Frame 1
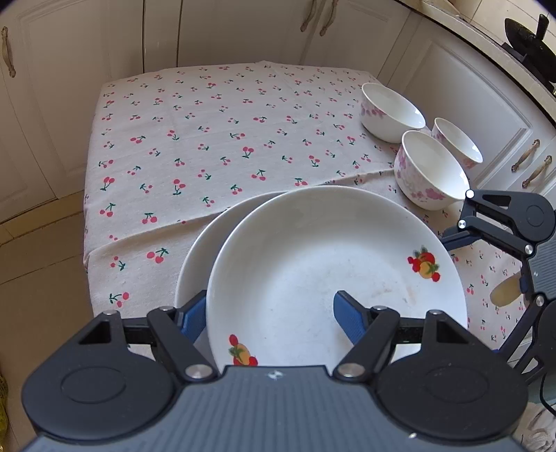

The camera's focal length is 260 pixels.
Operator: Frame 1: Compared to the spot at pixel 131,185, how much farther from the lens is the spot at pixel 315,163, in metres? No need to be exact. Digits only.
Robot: 0.07
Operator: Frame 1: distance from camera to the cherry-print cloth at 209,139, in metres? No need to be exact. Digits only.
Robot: 0.27
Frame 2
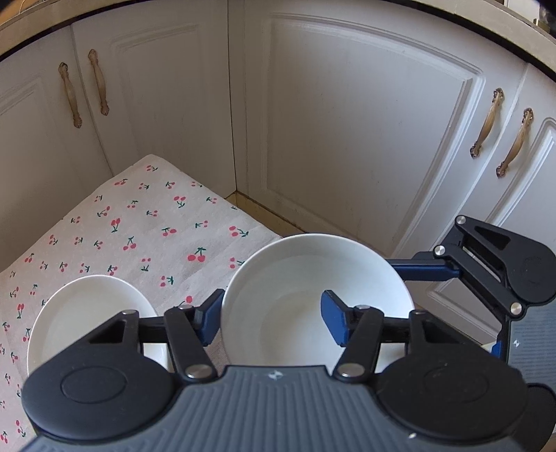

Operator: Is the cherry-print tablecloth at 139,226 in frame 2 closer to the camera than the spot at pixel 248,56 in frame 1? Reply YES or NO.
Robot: YES
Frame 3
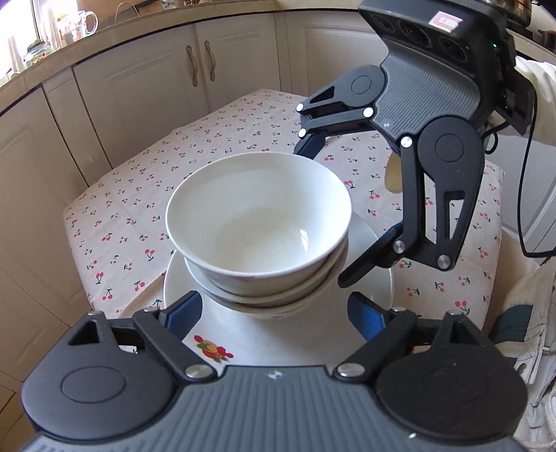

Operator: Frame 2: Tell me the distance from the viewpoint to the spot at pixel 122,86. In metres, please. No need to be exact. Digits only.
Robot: 0.39
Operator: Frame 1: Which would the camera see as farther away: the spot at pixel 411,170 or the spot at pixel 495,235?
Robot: spot at pixel 411,170
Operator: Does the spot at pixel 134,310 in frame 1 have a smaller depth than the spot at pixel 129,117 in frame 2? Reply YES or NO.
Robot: YES
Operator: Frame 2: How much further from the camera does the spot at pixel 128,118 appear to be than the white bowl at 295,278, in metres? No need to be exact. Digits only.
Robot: 0.28
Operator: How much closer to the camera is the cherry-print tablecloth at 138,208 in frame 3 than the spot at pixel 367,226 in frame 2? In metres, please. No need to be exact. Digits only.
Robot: 0.29
